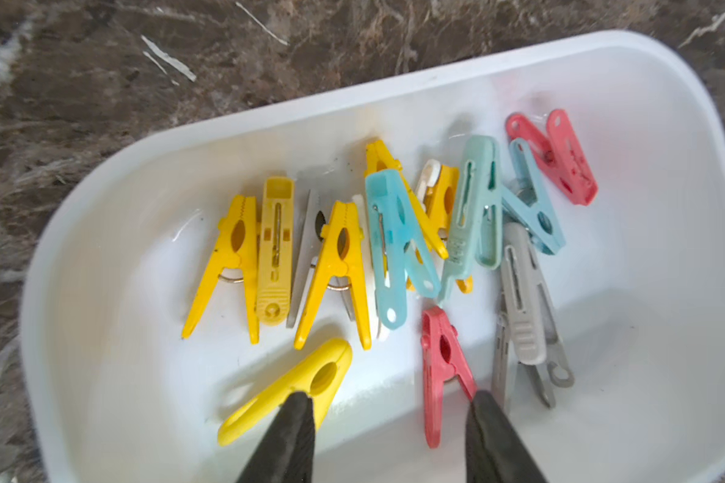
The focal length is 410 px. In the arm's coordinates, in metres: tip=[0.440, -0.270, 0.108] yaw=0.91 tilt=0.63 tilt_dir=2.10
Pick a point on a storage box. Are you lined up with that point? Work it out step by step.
Storage box: at (650, 324)
Going straight down, the gripper lands at: (336, 333)
Gap right in the image ≈ 0.159 m
Gap up in the image ≈ -0.004 m
Image right, in the arm's axes = (cos(yaw), sin(yaw)) = (cos(0.91), sin(0.91)) = (0.614, 0.790)
Image up, in the arm's axes = (-sin(yaw), cos(yaw)) = (-0.790, 0.614)
Move = gap right × image right + gap up × image up = 0.159 × (0.614, 0.790) + (-0.004) × (-0.790, 0.614) = (0.101, 0.123) m
Target = tip + move = (0.440, -0.270) + (0.101, 0.123) = (0.541, -0.147) m
Distance to move = √(0.101² + 0.123²) = 0.159 m
Lined up (within 0.02 m)? 0.159 ≥ 0.02, so no
